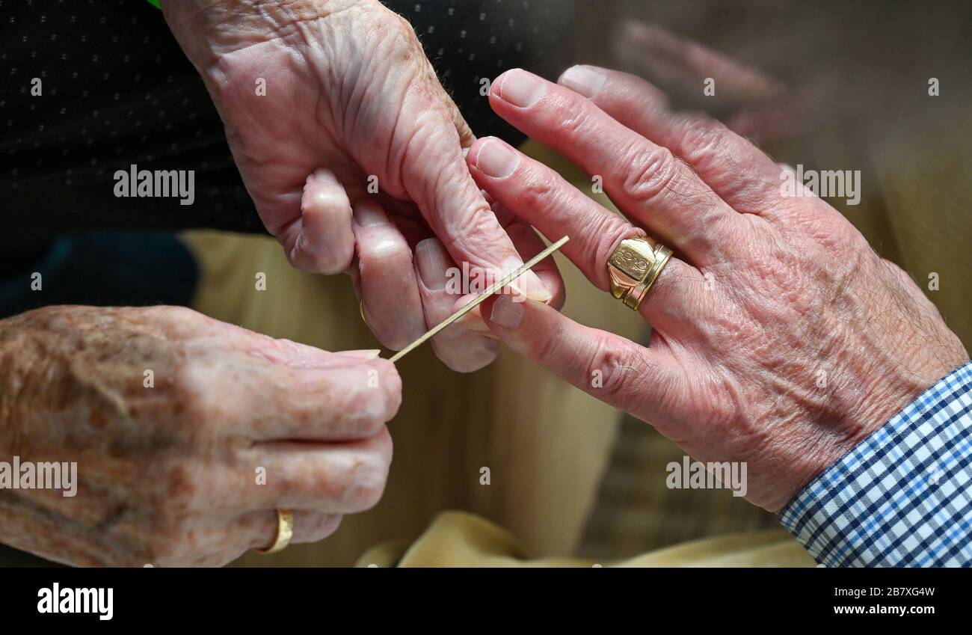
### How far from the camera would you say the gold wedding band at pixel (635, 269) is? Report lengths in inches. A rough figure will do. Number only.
16

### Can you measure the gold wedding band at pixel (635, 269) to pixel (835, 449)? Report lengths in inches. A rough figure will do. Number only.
4

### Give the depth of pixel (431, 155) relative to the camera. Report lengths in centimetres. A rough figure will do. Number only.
39

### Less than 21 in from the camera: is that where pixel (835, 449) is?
yes

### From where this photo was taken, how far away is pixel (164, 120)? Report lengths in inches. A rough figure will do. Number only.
17

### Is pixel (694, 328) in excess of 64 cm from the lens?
no

